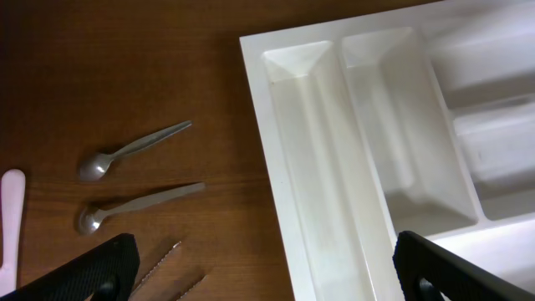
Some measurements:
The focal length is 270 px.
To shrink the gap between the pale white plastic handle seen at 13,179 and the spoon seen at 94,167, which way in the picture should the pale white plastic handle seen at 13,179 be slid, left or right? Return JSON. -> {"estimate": "right"}
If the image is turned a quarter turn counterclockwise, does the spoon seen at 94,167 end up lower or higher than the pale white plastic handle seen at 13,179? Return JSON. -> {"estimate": "higher"}
